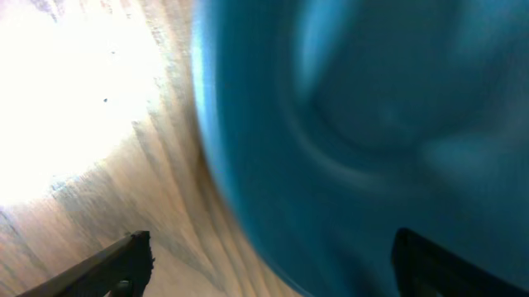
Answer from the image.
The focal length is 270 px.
**The light blue cup: how far in front of the fingers, along the direction the hand points? [cm]**
About 4.6 cm.

**The light blue cup relative to the end effector axis, up/down, as seen from the wrist camera? [cm]**
Nudge it 4.2 cm up.

**How far should the hand move laterally to line up with the light blue cup? [cm]**
About 4.3 cm to the right.

